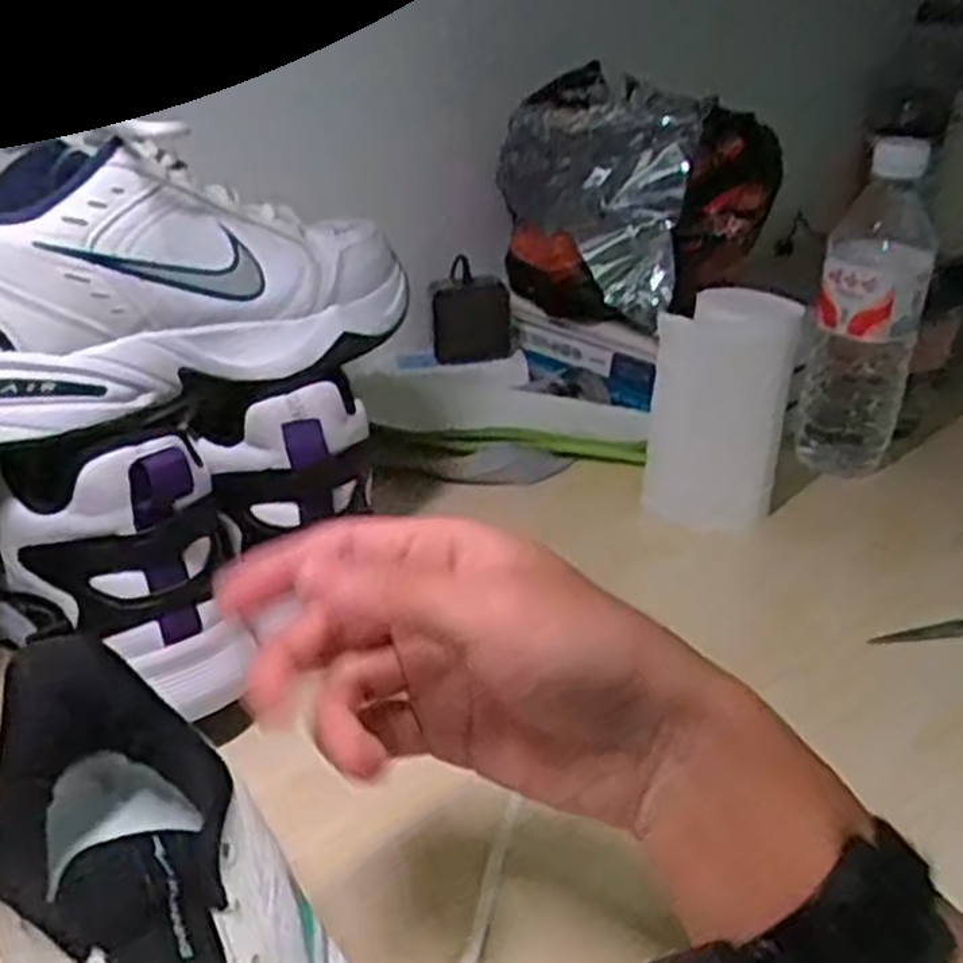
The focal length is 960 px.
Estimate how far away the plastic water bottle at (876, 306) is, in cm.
65.4
